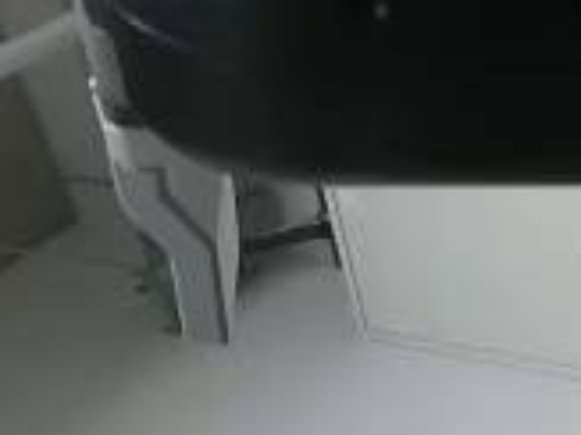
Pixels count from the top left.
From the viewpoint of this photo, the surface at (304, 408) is 75.7in away.
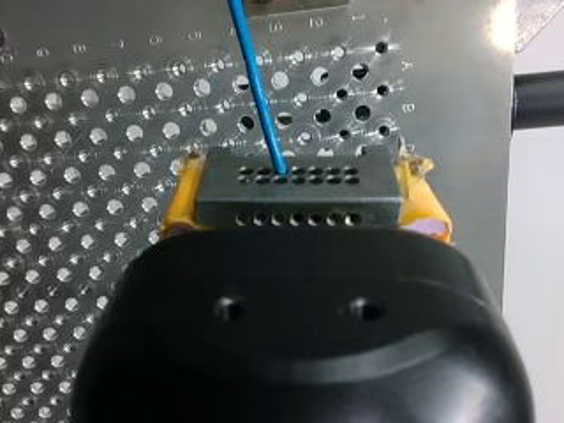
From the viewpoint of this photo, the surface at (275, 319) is 2.9in away.
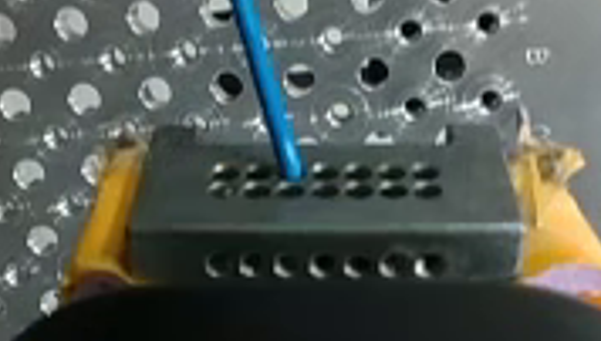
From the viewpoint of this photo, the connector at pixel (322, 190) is 5.0in away.
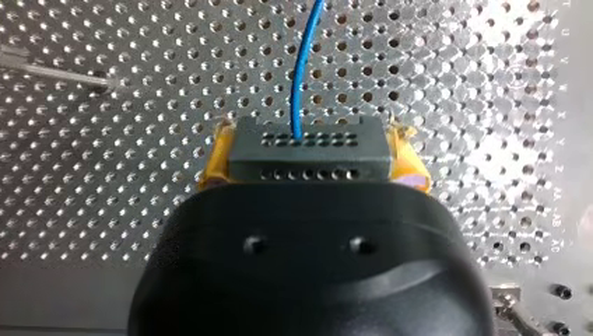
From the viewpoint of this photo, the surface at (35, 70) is 11.0in away.
